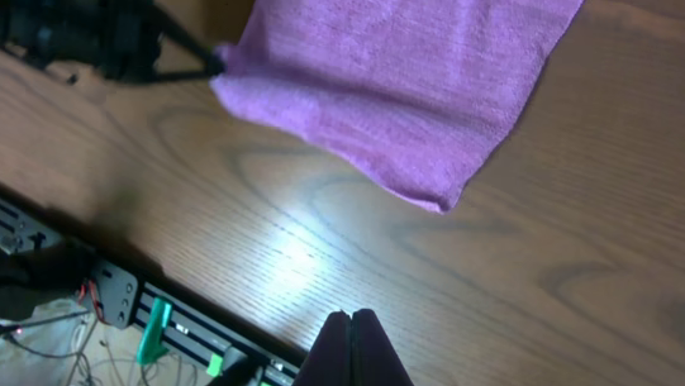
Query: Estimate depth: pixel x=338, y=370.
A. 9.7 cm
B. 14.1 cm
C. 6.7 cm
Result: C
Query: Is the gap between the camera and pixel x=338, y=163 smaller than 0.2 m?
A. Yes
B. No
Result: B
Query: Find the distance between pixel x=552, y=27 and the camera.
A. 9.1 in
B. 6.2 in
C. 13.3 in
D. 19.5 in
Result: C
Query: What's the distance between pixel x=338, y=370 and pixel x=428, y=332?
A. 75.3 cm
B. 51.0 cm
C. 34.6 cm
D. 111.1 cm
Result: C
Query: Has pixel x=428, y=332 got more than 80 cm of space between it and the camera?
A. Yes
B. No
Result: B
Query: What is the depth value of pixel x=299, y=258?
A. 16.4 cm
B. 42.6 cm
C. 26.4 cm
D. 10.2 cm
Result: B
